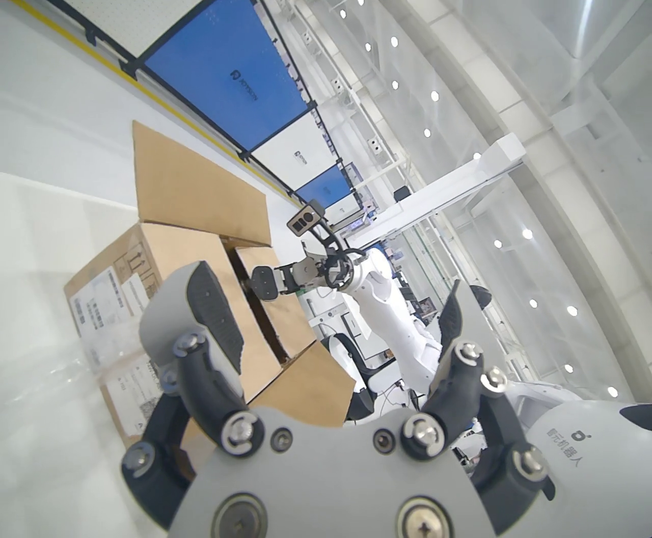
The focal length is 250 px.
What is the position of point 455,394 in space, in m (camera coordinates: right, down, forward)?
(0.035, 0.036, 0.068)

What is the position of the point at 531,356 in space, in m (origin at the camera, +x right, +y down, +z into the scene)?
(4.871, 2.176, 5.754)

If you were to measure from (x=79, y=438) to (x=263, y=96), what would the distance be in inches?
114.38

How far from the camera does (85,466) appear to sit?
0.230 metres

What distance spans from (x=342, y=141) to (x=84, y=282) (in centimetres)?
685.1

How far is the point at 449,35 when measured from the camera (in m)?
3.991

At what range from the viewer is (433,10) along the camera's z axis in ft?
13.244

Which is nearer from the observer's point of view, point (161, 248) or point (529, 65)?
point (161, 248)

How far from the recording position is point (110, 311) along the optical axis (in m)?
0.273

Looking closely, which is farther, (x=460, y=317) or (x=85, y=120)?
(x=85, y=120)

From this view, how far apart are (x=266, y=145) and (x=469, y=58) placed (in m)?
3.905

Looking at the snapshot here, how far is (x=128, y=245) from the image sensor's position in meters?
0.265

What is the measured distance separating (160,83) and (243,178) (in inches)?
43.79

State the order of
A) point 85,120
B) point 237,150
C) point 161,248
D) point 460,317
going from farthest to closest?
point 237,150 > point 85,120 > point 161,248 > point 460,317

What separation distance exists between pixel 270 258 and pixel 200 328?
0.460m

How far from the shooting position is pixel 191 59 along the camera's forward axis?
72.25 inches

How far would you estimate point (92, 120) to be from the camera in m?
1.238

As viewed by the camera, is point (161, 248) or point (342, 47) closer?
point (161, 248)

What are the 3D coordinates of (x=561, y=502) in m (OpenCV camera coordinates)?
(0.277, 0.285, 0.251)

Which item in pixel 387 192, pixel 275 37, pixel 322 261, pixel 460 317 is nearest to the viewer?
pixel 460 317

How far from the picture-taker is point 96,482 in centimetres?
23.0

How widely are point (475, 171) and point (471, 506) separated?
5.510 metres

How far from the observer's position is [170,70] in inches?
72.86
